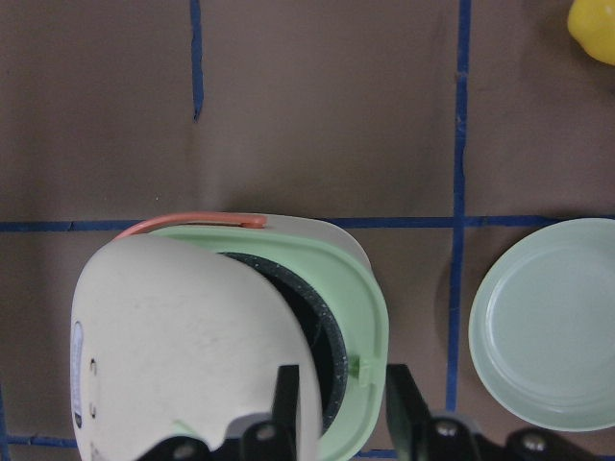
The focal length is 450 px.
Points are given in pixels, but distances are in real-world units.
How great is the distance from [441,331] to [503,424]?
0.377 ft

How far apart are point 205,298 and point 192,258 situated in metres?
0.027

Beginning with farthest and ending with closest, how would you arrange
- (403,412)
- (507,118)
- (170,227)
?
(507,118), (170,227), (403,412)

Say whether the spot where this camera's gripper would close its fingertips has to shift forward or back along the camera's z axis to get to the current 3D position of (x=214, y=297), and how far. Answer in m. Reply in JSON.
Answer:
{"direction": "forward", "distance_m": 0.070}

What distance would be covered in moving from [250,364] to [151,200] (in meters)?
0.279

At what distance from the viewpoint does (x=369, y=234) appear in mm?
430

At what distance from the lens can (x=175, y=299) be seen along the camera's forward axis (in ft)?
0.779

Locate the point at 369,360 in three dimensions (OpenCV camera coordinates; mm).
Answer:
(35, 76, 262)

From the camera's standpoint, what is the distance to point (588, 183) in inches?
16.03

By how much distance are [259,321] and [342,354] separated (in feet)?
0.207

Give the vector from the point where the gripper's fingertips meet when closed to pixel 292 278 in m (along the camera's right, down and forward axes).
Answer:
(-0.021, -0.030, 0.096)

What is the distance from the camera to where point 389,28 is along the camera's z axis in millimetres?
404

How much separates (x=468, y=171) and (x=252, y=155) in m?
0.204

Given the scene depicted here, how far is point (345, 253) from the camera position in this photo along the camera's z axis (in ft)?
0.877

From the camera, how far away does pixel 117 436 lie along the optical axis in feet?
0.797

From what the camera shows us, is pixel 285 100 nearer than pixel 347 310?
No

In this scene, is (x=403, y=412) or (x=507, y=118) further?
(x=507, y=118)

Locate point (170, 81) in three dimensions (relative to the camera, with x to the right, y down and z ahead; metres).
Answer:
(-0.133, -0.143, 0.427)

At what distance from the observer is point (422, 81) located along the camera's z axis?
1.337ft

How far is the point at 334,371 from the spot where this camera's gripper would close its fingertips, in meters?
0.105

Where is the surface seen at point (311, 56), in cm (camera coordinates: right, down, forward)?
(0.2, -16.1, 41.3)

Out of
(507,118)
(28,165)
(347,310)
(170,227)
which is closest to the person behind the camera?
(347,310)

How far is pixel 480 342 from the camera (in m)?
0.418

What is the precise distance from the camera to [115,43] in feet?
1.399

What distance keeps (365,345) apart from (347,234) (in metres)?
0.174

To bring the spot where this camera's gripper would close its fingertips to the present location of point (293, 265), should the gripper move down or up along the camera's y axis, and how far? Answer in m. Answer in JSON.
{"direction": "up", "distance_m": 0.037}

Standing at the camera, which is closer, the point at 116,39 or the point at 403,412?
the point at 403,412
